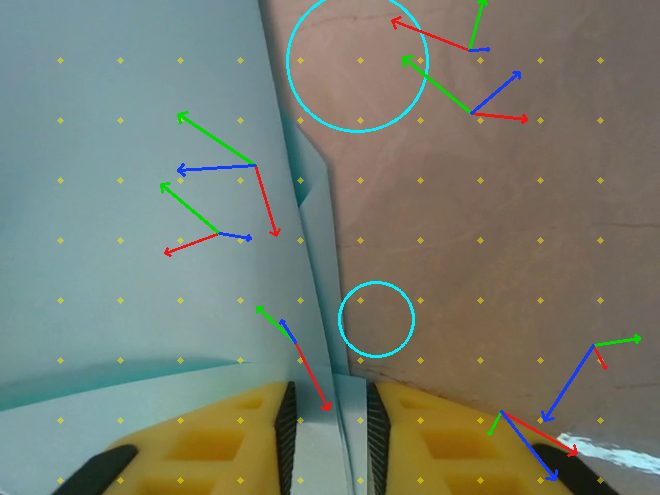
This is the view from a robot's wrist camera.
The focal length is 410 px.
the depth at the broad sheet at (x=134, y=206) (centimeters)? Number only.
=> 8.8
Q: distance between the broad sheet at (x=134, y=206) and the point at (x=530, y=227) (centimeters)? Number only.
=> 7.8
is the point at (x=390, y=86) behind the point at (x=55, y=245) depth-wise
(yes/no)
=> no
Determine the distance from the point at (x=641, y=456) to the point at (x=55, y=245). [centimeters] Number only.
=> 13.0
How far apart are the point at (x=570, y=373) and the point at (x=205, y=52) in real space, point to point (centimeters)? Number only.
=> 8.5
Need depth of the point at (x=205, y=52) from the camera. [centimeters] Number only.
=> 7.1
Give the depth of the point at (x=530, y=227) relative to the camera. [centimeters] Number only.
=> 6.3
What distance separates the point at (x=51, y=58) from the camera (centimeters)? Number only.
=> 8.2
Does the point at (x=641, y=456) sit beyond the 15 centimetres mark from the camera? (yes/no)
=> no
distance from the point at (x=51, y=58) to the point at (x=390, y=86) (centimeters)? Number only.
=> 7.0
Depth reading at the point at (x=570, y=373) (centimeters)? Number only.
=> 7.0
